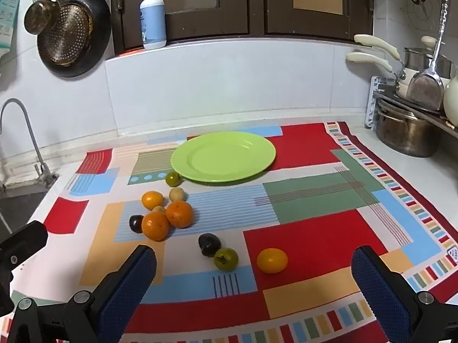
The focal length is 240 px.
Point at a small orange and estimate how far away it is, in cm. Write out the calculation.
Location: (180, 214)
Endpoints: (179, 200), (179, 227)
Apparent size = 227 - 200 = 27 px
True size ≈ 3.9 cm
Depth = focal length × true size / apparent size = 240 × 3.9 / 27 = 34.7 cm
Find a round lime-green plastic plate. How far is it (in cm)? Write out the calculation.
Location: (219, 156)
Endpoints: (171, 159), (275, 154)
Apparent size = √((275 - 171)² + (159 - 154)²) = 104 px
True size ≈ 21.7 cm
Depth = focal length × true size / apparent size = 240 × 21.7 / 104 = 50.1 cm
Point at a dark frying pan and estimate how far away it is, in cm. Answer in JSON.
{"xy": [73, 45], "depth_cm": 36.0}
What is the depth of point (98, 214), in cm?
35.4
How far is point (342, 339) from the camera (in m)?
0.188
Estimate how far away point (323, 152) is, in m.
0.532
